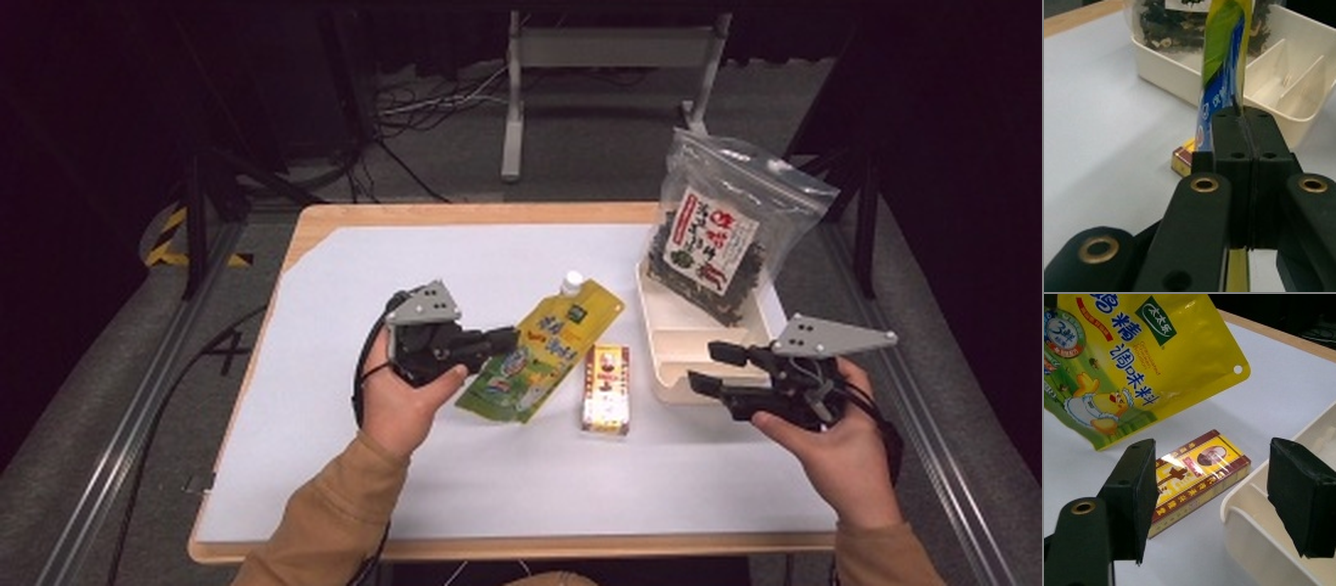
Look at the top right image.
Measure how far the yellow-green seasoning pouch at pixel column 1222, row 41 and the point at column 1238, row 150 are from each other. (in meters) A rough figure will do.
=> 0.07 m
So is the white divided tray at pixel column 1290, row 66 further from the camera than 1 m, would you say? (yes/no)
=> No
How far off is the point at column 1163, row 57 from the white divided tray at pixel column 1290, row 66 in meters? A rough figure will do.
=> 0.17 m
Identify the one closer to the camera: the yellow-green seasoning pouch at pixel column 1222, row 41 or the point at column 1176, row 75.
=> The yellow-green seasoning pouch at pixel column 1222, row 41
How far off is the point at column 1321, row 138 from whoever took this picture in meters? A rough figure will do.
=> 0.37 m
I need to know which is nearer the camera, the point at column 1238, row 150 or the point at column 1155, row 178.
=> The point at column 1238, row 150
How far off is the point at column 1155, row 178 from the point at column 1176, row 75 in meters? A rough figure will do.
=> 0.12 m
Could you check if the point at column 1312, row 234 is closer to the camera than 0.033 m? (yes/no)
=> No
